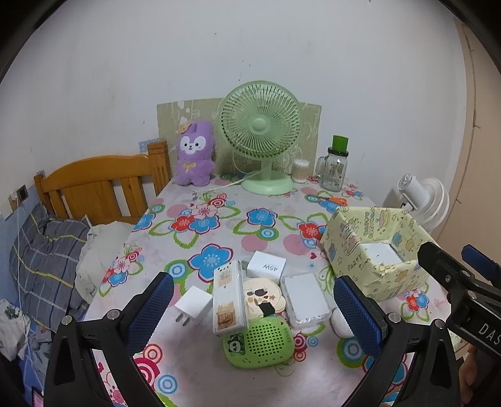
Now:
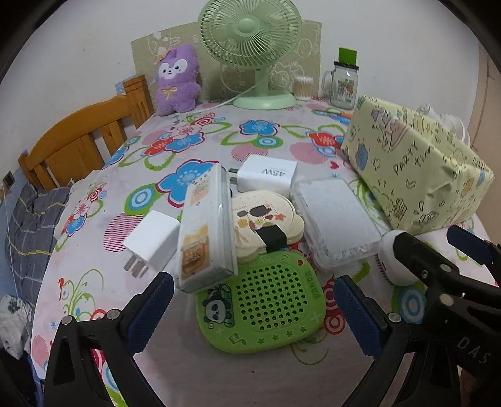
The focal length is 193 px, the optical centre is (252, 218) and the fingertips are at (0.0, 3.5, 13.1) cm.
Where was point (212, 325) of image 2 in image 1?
[233, 353]
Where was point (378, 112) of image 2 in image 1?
[344, 226]
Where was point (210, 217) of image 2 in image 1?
[235, 298]
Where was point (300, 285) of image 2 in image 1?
[280, 335]
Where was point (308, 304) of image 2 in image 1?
[284, 345]
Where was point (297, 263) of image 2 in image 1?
[280, 323]
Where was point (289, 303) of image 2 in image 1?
[274, 344]
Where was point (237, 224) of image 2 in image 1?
[247, 300]
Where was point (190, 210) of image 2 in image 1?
[220, 290]
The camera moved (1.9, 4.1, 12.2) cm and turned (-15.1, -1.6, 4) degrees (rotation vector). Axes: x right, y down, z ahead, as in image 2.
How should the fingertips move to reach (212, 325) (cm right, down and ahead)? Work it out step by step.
In image 1: (233, 353)
Lens distortion: too large to triangulate
Depth: about 11.3 cm
Right of the camera: about -2.7 cm
Down from the camera: about 7.1 cm
Offset = (right, down, depth) - fingertips = (-2.7, 7.1, 11.3) - (0.0, 3.5, 13.1) = (-2.7, 3.6, -1.8) cm
If I closed now, would that point be between the fingertips? no
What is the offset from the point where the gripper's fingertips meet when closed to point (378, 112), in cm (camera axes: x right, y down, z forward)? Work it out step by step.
In image 1: (344, 226)
Lens distortion: too large to triangulate
Depth: about 14.8 cm
Right of the camera: about 13.2 cm
Down from the camera: about -11.2 cm
Offset = (right, down, depth) - fingertips = (13.2, -11.2, 14.8) - (0.0, 3.5, 13.1) = (13.2, -14.7, 1.7) cm
If I closed now, would that point be between the fingertips? no
